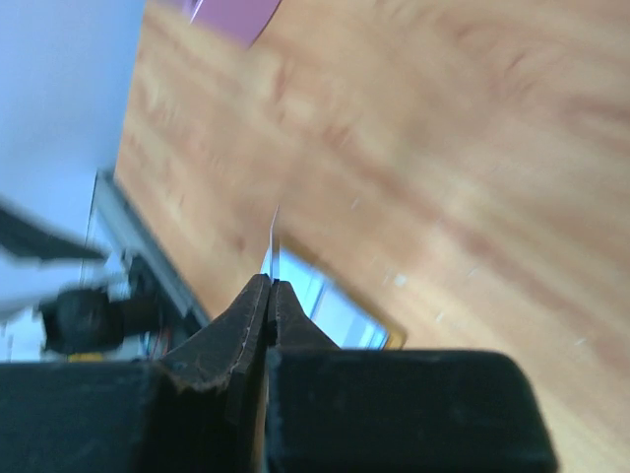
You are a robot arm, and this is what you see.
Next, the distance between the surface at column 403, row 301 and the credit card at column 274, row 236. I need it in inches. Roughly is fine.
about 6 inches
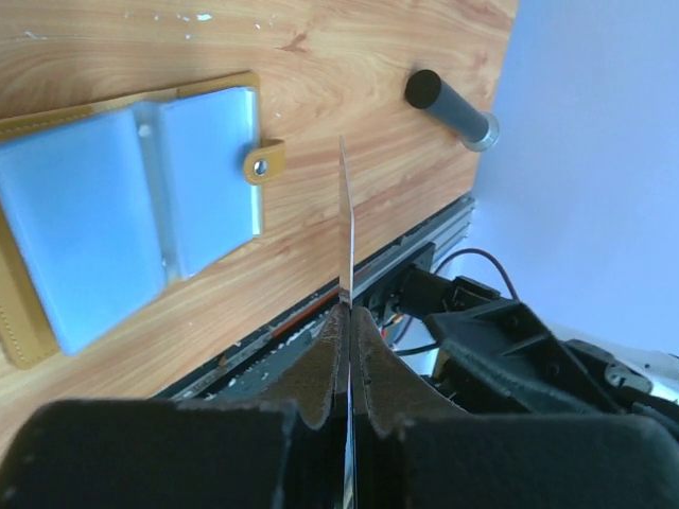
Next, the distance between the surface at column 495, row 357 and the card holder at column 98, row 212. I need it in inches. Roughly is fine.
about 7 inches
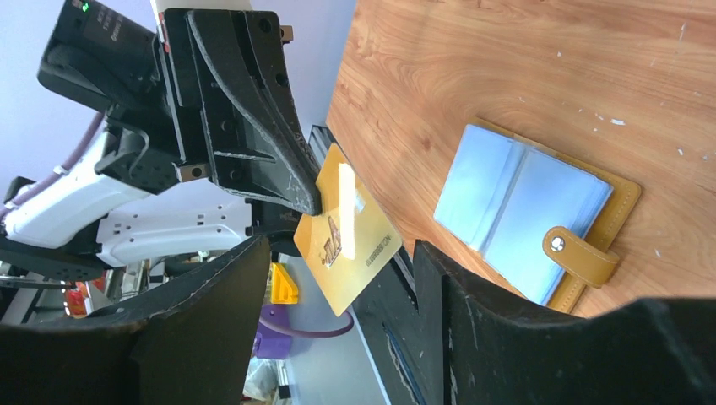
Next, the distance between the golden card at column 346, row 232 and the surface at column 603, row 251. I need it in inches. Roughly is fine.
about 6 inches
